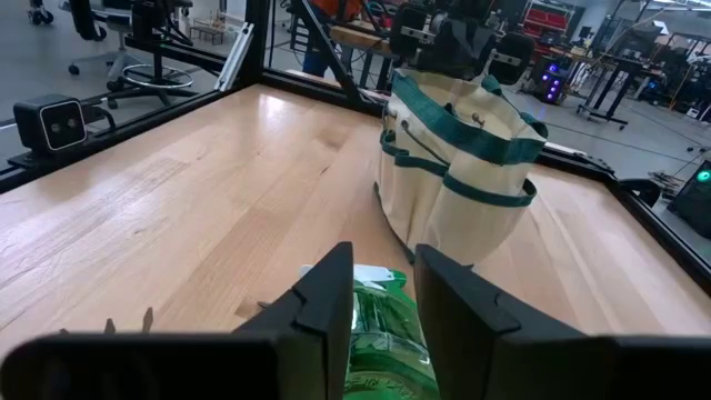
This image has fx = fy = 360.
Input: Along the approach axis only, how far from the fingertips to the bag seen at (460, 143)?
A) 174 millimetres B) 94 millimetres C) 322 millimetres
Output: A
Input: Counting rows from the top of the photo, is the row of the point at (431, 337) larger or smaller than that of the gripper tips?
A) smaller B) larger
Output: B
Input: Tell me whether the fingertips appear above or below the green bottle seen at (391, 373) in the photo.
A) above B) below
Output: A
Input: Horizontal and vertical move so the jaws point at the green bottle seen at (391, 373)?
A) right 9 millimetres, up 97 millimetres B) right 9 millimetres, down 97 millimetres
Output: B
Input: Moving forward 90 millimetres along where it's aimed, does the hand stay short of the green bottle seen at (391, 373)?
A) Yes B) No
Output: B
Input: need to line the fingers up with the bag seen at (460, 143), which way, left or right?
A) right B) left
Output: A
